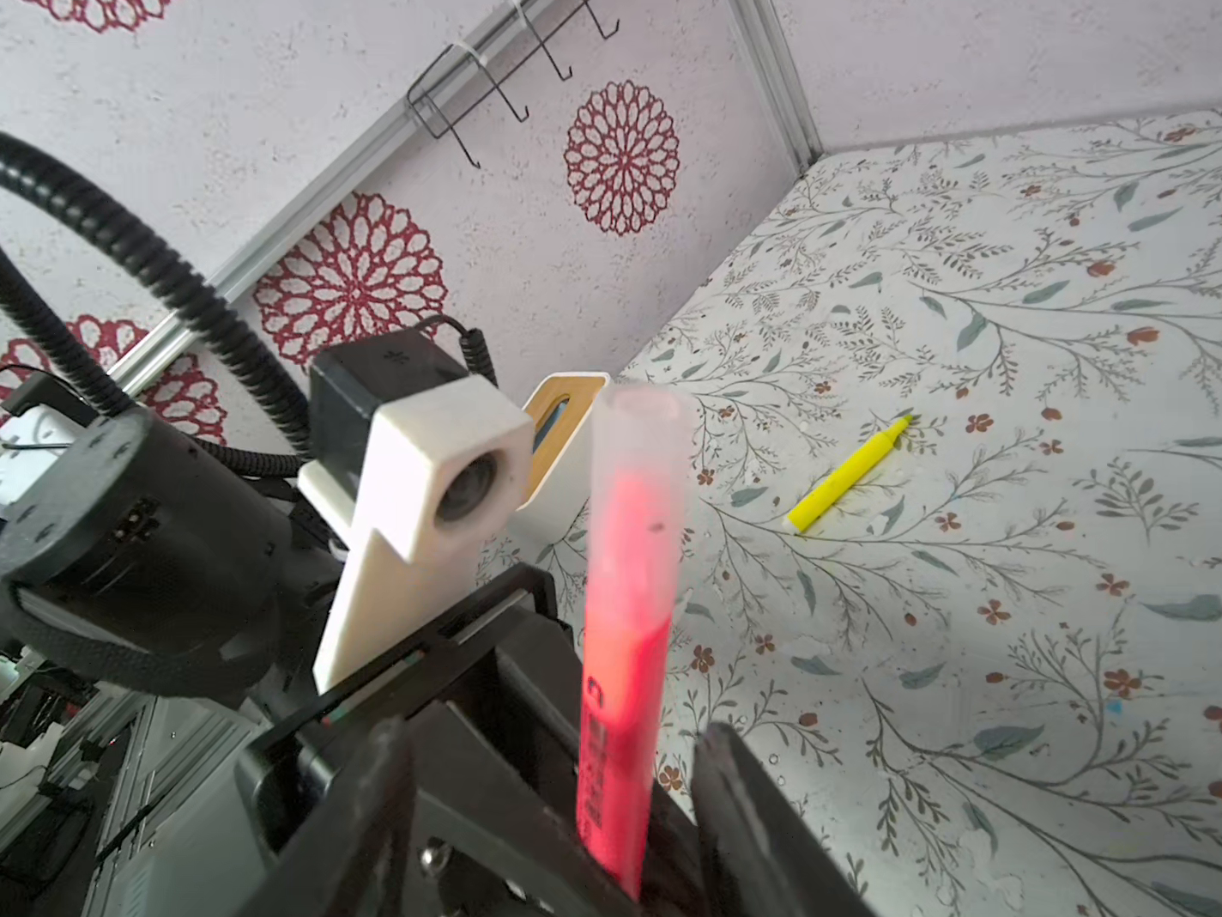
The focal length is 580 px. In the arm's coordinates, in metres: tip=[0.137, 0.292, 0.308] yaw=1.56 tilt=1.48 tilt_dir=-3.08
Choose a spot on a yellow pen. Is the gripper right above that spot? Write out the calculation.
Yellow pen: at (878, 446)
Where the gripper would land: (610, 802)
Offset right in the picture ≈ 0.107 m
Offset up in the picture ≈ 0.298 m
Picture right, in the arm's axes = (cos(yaw), sin(yaw)) = (cos(1.56), sin(1.56)) = (0.011, 1.000)
Picture up, in the arm's axes = (-sin(yaw), cos(yaw)) = (-1.000, 0.011)
Move = offset right * picture right + offset up * picture up = 0.107 * (0.011, 1.000) + 0.298 * (-1.000, 0.011) = (-0.297, 0.110) m
Goal = tip + move = (0.137, 0.292) + (-0.297, 0.110) = (-0.160, 0.402) m
Distance to move = sqrt((-0.297)^2 + 0.110^2) = 0.317 m
Lined up (within 0.02 m)? 0.317 >= 0.02, so no
